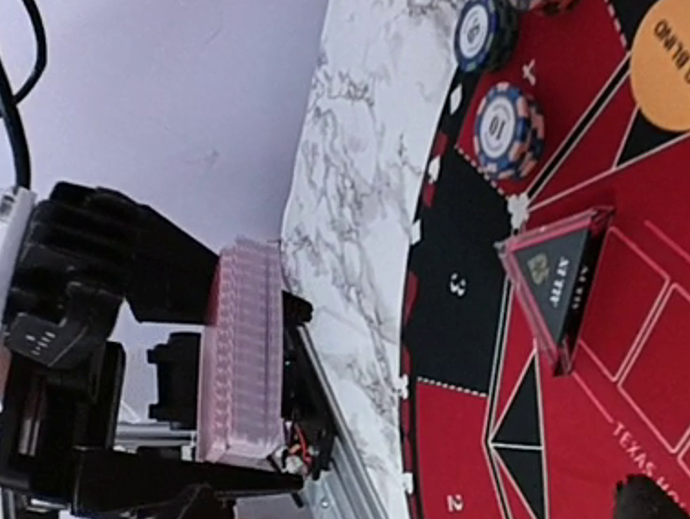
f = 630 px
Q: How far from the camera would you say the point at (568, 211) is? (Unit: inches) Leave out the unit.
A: 9.4
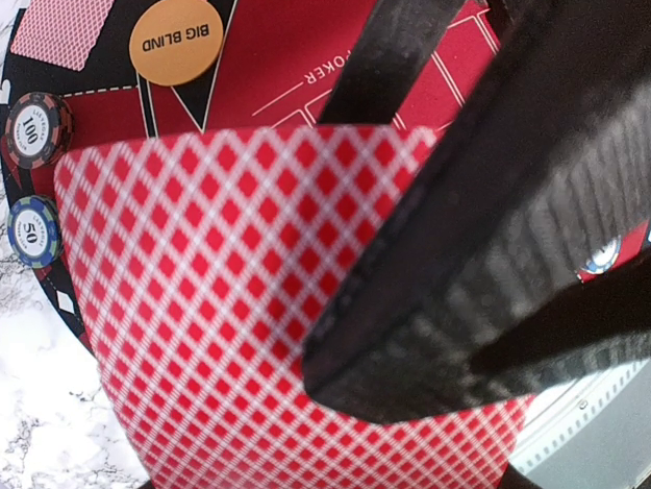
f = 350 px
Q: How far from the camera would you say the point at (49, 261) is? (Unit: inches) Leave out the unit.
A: 6.0
